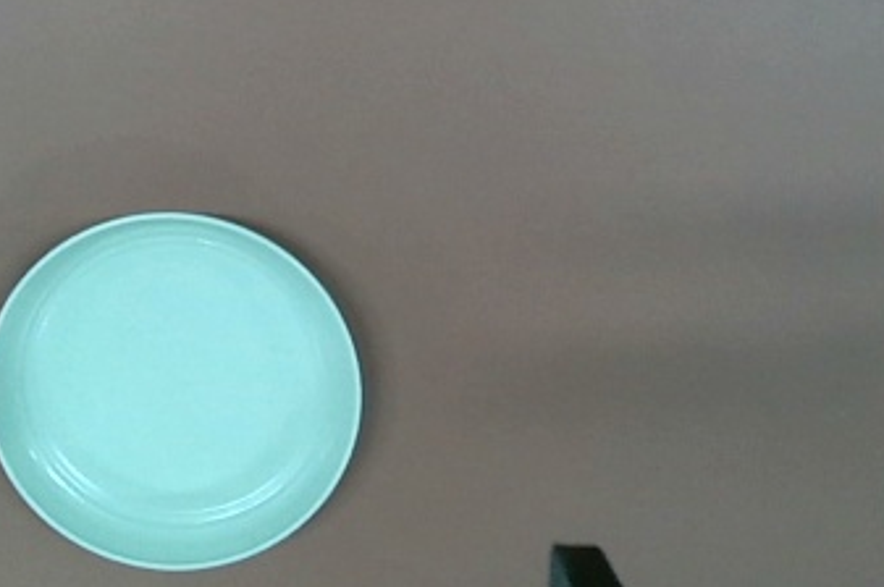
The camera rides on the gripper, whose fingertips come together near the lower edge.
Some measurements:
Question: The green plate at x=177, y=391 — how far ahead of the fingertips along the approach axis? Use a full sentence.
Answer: The fingertips would draw level with the green plate after a forward move of 38.3 centimeters.

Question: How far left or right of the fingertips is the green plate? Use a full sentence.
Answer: Compared with the fingertips, the green plate sits off to the side by 6.7 centimeters to the left.

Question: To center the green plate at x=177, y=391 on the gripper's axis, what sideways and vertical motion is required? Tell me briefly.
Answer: You'd move 6.7 centimeters to the left and 9.1 centimeters down.

